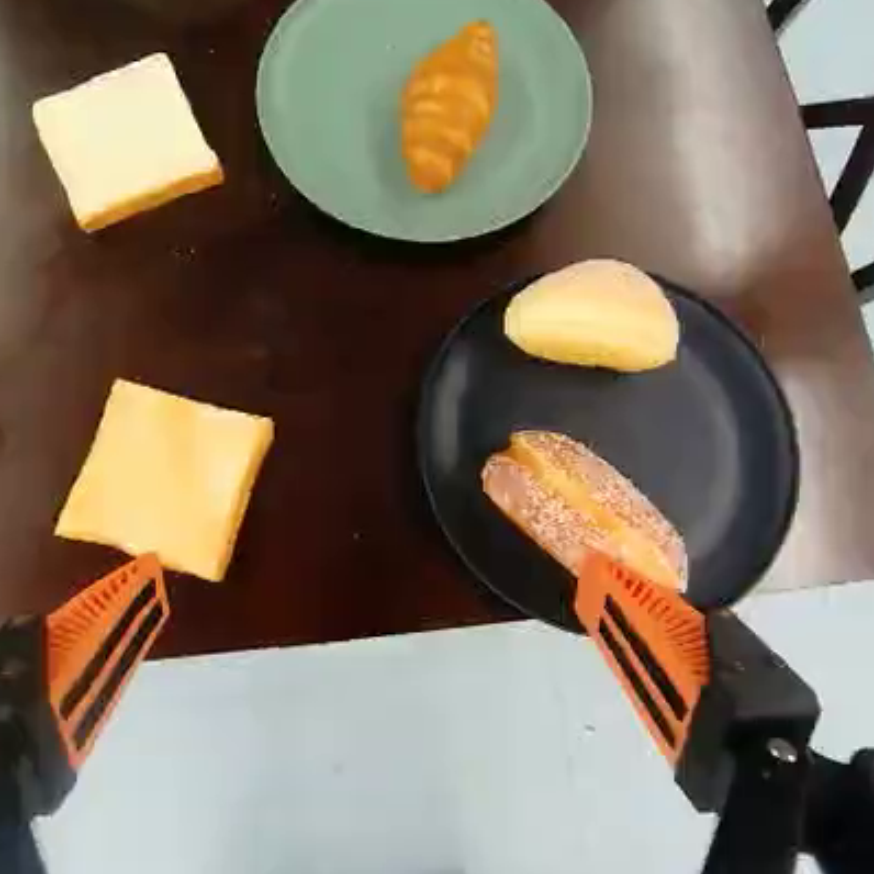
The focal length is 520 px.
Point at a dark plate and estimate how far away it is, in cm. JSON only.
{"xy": [763, 405], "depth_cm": 36.3}
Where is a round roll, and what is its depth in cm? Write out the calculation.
Location: (589, 319)
Edge pixels: (510, 301), (679, 324)
Apparent size = sqrt((679 - 510)**2 + (324 - 301)**2) = 171 px
Actual size ~ 10.9 cm
Depth = focal length * actual size / apparent size = 520 * 10.9 / 171 = 33.1 cm
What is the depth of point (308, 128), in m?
0.403
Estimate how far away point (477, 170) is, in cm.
40.0
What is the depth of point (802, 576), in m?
0.354
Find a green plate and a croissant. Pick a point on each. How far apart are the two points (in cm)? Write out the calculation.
Green plate: pixel (326, 110), depth ~ 40.7 cm
Croissant: pixel (449, 104), depth ~ 36.6 cm
Difference in the image plane ~ 9.2 cm
Depth difference = 40.7 - 36.6 = 4.1 cm
Total distance = sqrt(difference in the image plane**2 + depth difference**2) = sqrt(9.2**2 + 4.1**2) = 10.1 cm
